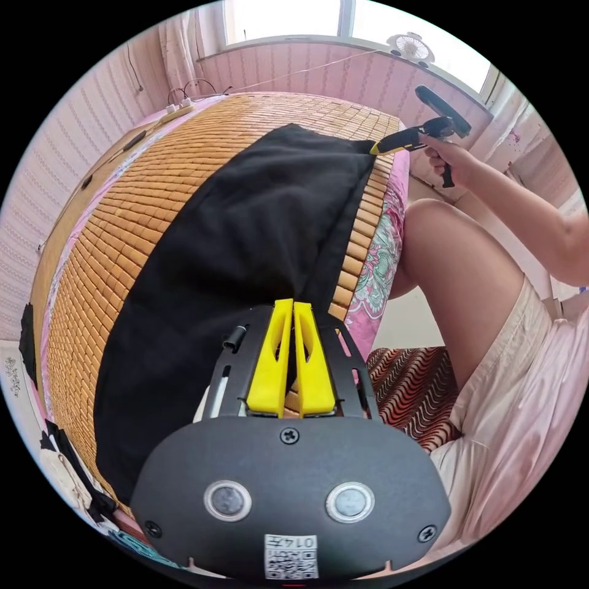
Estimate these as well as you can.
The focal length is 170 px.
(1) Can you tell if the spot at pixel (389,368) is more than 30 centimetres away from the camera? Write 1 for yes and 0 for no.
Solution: 1
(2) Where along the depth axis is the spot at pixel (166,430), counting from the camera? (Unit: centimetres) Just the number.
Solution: 15.7
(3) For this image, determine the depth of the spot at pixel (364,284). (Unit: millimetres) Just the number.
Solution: 236
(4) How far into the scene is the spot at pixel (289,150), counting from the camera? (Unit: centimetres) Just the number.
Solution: 28.2
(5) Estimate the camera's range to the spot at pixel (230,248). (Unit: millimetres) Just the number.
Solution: 217
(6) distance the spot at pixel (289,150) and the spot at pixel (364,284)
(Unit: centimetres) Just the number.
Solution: 31.5
